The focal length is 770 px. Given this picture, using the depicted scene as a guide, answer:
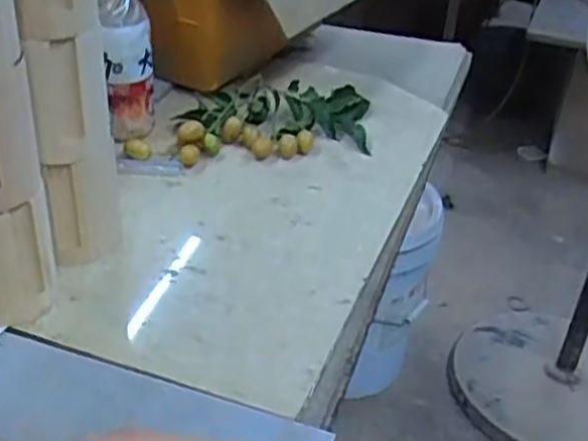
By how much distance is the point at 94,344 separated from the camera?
1.846 feet

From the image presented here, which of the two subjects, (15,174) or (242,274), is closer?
(15,174)

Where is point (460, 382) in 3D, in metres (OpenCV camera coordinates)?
(0.328, 0.318, 1.514)

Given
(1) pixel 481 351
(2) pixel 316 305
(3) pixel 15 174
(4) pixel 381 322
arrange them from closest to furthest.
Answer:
(3) pixel 15 174 < (2) pixel 316 305 < (4) pixel 381 322 < (1) pixel 481 351

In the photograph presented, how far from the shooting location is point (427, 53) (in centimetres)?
112.1

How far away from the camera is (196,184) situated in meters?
0.755

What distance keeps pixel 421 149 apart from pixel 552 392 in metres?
0.853

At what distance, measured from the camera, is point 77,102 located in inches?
22.42

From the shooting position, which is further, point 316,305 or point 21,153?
point 316,305

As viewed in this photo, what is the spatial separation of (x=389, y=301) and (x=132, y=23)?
30.44 inches

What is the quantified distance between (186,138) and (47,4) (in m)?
0.282

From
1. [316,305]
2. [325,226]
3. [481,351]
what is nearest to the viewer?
[316,305]

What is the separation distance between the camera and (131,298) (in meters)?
0.615

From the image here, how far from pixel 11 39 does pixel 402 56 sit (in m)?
0.718

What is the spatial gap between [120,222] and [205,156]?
0.159 meters

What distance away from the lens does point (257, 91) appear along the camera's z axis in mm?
846

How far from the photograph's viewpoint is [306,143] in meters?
0.814

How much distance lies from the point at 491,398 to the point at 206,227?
3.158 feet

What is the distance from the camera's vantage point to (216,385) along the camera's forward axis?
0.536 metres

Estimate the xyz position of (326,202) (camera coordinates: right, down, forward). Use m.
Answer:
(0.031, -0.017, 0.737)

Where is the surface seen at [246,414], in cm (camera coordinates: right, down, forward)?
(-3.3, 13.2, 52.0)

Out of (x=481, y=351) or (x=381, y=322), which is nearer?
(x=381, y=322)

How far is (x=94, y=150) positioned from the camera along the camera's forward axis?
1.995ft
